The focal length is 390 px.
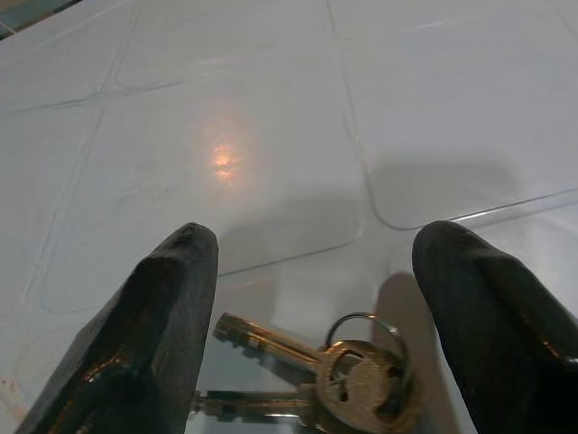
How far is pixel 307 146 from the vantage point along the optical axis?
151mm

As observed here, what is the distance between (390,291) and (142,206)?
0.09m

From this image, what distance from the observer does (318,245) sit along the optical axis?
124 millimetres

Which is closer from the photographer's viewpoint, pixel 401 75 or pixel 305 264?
pixel 305 264

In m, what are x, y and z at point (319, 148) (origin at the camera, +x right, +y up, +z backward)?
(0.012, 0.026, -0.150)

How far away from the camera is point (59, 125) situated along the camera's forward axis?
0.17 m

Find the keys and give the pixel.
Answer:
[317, 378]

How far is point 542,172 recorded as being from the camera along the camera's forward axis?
0.13m

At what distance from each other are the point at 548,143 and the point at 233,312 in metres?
0.13

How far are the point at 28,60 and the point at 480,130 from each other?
0.748 feet

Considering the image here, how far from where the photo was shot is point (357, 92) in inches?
6.63

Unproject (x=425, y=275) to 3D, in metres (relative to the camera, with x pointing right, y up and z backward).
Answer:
(0.035, -0.015, -0.101)

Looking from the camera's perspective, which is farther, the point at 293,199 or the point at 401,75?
the point at 401,75

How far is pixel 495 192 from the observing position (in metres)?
0.13

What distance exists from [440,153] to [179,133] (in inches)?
4.12

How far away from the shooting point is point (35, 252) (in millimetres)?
133

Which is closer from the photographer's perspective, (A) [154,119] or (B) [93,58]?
(A) [154,119]

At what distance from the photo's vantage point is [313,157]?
14.7cm
